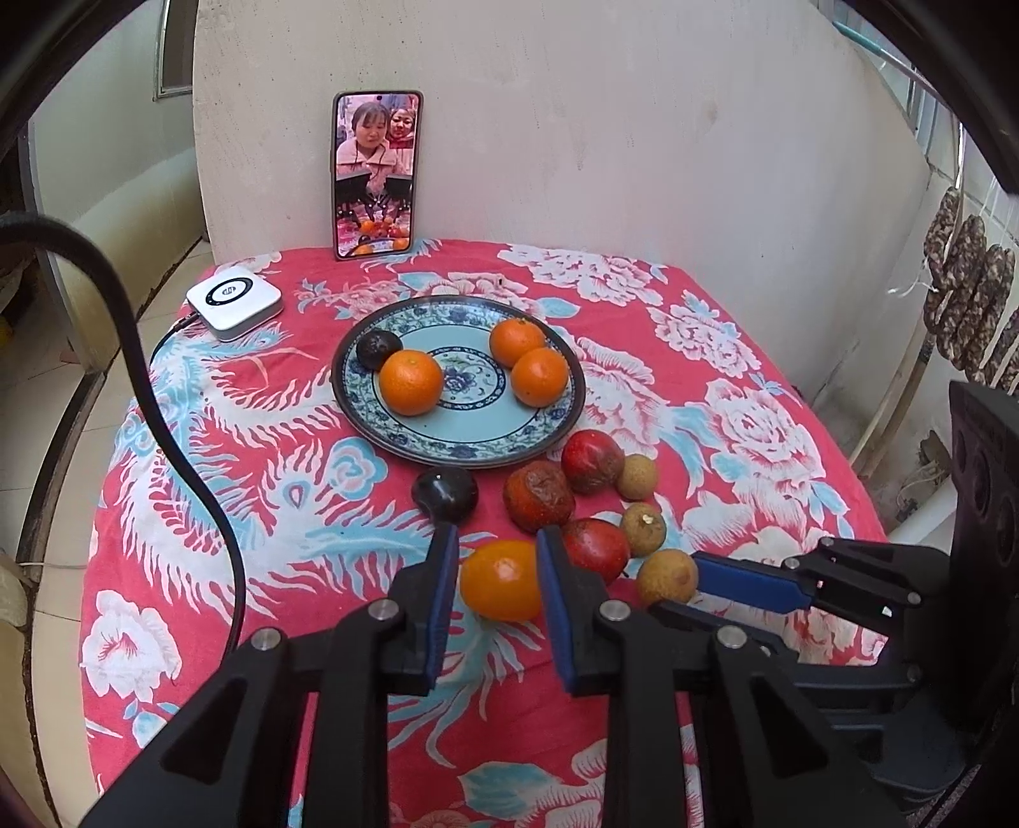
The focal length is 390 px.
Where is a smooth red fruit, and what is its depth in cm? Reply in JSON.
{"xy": [592, 458], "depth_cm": 17.8}
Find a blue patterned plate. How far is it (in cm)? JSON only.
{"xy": [479, 427], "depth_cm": 21.0}
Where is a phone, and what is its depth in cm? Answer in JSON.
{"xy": [376, 127], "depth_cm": 23.9}
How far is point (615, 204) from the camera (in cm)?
36.2
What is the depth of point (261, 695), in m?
0.049
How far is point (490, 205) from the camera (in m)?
0.339
